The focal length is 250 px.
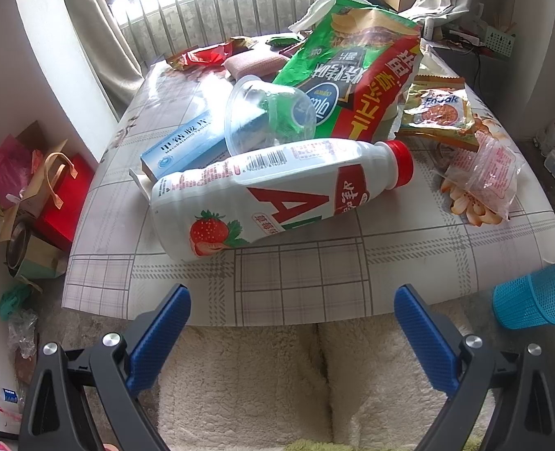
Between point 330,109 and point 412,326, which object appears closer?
point 412,326

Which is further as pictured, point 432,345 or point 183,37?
point 183,37

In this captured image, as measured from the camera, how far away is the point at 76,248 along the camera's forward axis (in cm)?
21.3

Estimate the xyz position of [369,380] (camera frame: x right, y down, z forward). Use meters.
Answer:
(0.075, 0.130, 0.170)

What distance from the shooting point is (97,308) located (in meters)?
0.18

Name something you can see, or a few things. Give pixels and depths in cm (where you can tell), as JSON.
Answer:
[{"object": "blue box", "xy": [183, 146], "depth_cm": 23.5}, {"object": "bench", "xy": [302, 283], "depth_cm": 17.6}, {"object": "bottle", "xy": [273, 193], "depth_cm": 15.7}, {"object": "clear cup", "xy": [267, 115]}, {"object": "chip bag", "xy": [355, 78], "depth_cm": 20.3}]

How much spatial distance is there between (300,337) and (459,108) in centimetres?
28.7

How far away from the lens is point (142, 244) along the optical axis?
0.20 metres

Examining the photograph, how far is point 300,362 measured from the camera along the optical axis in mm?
196

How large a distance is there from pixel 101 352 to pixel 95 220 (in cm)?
23.2

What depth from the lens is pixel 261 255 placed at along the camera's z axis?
0.19 metres

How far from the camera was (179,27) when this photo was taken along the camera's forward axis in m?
1.63

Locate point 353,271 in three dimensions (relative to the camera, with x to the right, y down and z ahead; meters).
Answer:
(0.055, 0.034, 0.174)

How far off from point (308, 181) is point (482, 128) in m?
0.27

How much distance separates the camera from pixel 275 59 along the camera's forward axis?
0.33m

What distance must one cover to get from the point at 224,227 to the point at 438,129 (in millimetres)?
227

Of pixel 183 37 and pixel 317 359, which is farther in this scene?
pixel 183 37

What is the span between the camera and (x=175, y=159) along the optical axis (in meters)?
0.23
